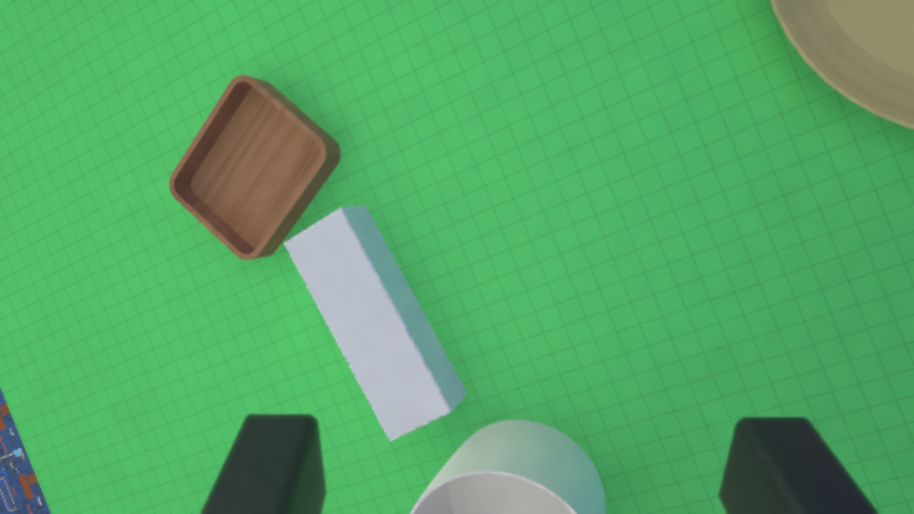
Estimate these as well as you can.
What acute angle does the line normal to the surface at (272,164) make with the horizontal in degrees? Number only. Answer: 90
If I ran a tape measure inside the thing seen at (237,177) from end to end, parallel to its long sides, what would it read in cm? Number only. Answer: 6.8
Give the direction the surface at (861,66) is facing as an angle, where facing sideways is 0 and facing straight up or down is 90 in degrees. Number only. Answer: 60
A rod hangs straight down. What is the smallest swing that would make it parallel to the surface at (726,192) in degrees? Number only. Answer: 90
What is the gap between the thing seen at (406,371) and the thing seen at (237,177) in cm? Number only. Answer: 1.2
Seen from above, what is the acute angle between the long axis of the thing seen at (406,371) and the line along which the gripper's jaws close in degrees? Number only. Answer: 60
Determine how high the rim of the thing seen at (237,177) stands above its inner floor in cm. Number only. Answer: 1.3
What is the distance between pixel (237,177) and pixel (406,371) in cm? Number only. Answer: 13.5
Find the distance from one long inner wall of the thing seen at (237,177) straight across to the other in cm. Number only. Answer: 5.6
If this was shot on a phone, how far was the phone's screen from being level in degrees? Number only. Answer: 17
